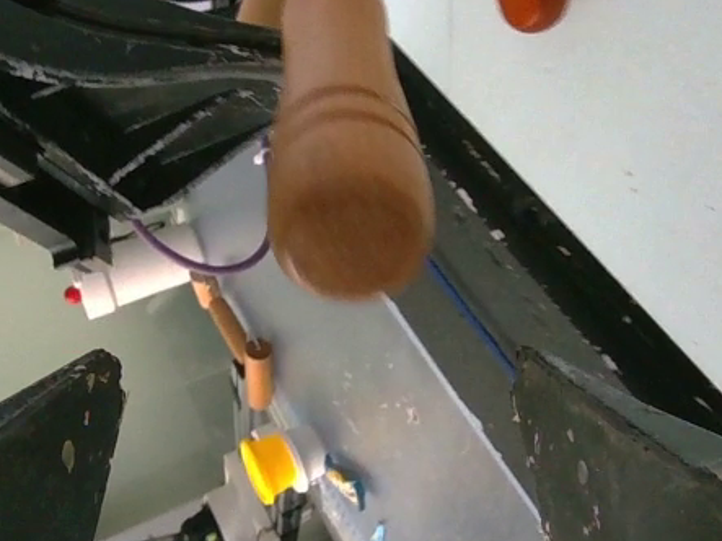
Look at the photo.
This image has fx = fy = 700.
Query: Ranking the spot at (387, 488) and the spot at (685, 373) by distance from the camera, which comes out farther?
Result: the spot at (387, 488)
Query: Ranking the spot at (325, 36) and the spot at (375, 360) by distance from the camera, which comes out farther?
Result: the spot at (375, 360)
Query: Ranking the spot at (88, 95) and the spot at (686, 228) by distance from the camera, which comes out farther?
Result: the spot at (686, 228)
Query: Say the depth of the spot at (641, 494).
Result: 9.2 centimeters
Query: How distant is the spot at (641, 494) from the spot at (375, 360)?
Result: 42.4 centimeters
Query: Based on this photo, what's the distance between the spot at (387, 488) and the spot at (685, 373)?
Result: 36.1 centimeters
